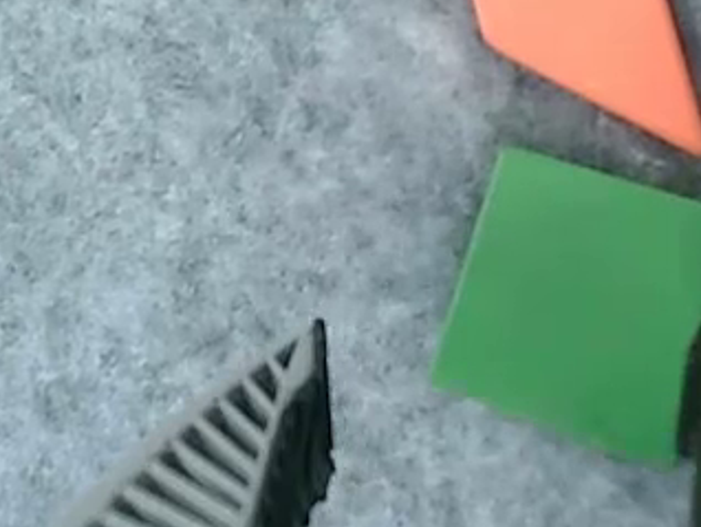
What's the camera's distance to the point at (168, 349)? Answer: ~165 millimeters
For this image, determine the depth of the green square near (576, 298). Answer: ~133 millimeters
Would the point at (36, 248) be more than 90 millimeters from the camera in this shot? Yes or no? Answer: Yes
